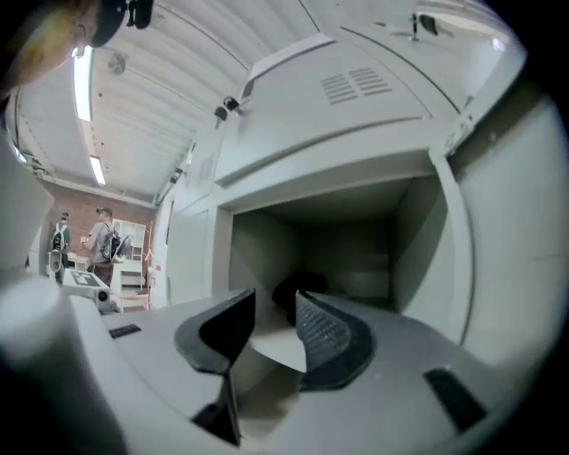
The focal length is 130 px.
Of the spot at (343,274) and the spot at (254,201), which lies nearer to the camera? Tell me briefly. I'd say the spot at (254,201).
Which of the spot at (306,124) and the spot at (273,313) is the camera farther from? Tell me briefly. The farther one is the spot at (273,313).
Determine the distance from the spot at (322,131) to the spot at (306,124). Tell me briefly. Looks like 2.2 centimetres.
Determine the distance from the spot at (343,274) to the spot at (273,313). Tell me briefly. Just about 26.3 centimetres.
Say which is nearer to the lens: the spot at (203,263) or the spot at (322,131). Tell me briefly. The spot at (322,131).
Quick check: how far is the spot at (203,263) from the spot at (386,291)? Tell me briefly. Just about 48.8 centimetres.
